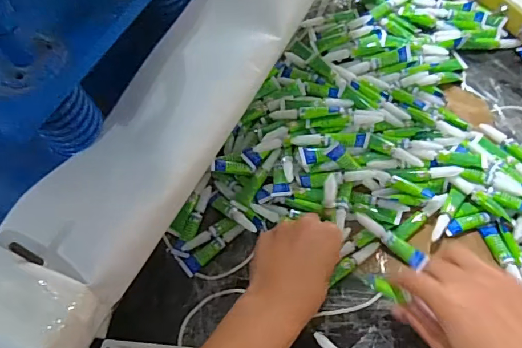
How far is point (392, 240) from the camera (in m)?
0.445
